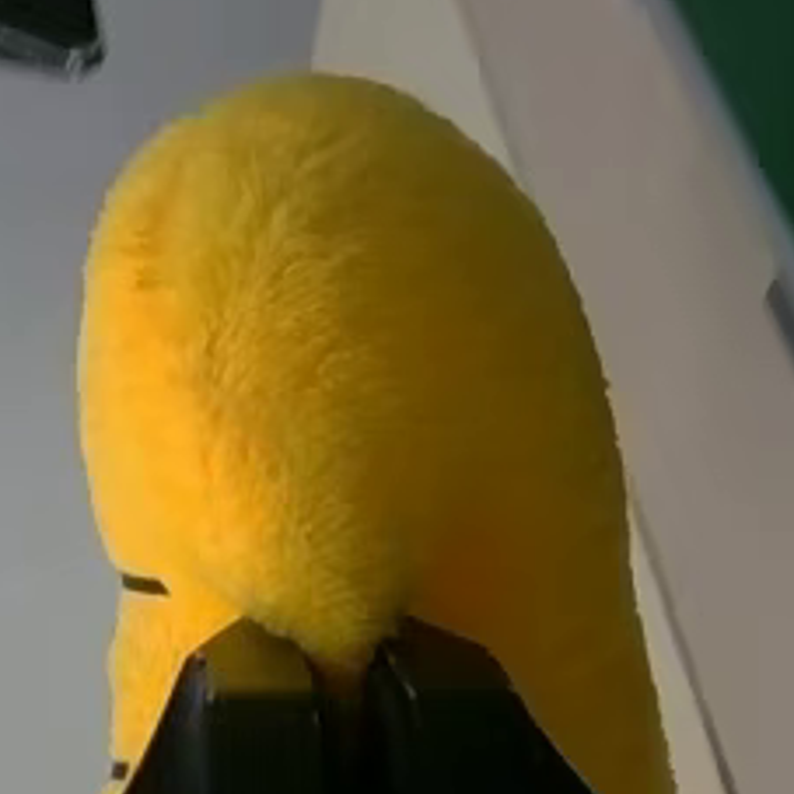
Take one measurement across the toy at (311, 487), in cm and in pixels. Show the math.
Real size ≈ 4.0 cm
Opposite edges: (91, 495), (623, 477)
Size in the image = √((623 − 91)² + (495 − 477)²) = 532 px
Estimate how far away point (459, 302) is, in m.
0.094
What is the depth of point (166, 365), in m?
0.093
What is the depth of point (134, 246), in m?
0.097
